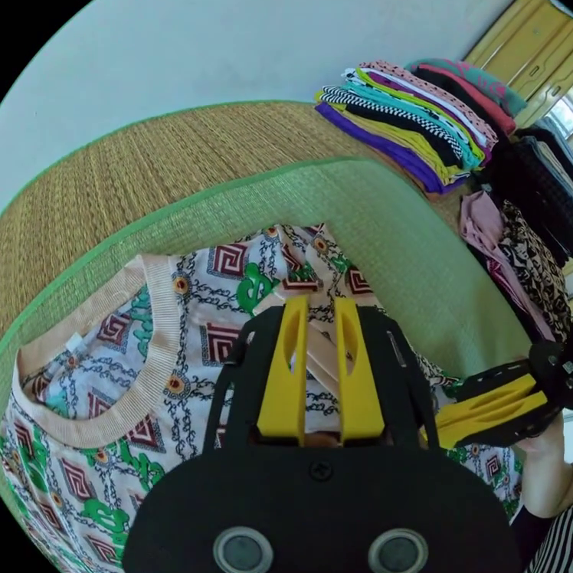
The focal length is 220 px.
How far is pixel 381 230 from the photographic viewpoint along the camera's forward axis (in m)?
0.326

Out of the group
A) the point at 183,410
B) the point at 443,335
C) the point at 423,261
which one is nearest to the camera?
the point at 183,410

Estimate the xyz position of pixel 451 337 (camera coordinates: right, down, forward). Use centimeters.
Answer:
(24.3, 7.2, 25.1)

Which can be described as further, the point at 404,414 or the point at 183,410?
the point at 183,410

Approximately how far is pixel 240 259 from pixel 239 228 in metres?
0.051

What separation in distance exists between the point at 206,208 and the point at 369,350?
0.268m

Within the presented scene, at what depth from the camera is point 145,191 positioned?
25.7cm

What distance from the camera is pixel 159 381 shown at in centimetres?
17.1

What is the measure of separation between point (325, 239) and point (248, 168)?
6.94 inches

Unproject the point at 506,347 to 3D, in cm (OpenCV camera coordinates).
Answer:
(43.6, 11.2, 26.8)

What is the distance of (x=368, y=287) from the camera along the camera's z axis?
9.85 inches

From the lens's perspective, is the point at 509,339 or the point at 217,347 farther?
the point at 509,339

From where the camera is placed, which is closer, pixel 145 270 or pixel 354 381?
pixel 354 381

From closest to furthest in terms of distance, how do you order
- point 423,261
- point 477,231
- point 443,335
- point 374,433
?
point 374,433 → point 443,335 → point 423,261 → point 477,231

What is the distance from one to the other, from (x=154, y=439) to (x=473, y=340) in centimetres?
44.7

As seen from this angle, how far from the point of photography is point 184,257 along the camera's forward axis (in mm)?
215

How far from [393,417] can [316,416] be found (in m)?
0.133

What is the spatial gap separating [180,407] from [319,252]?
229 millimetres

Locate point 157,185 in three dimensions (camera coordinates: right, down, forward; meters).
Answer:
(-0.188, -0.145, 0.266)

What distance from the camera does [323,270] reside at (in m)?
0.253

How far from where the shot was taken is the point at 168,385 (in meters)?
0.171

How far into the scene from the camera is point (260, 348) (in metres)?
0.089

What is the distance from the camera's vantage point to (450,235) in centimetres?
39.1
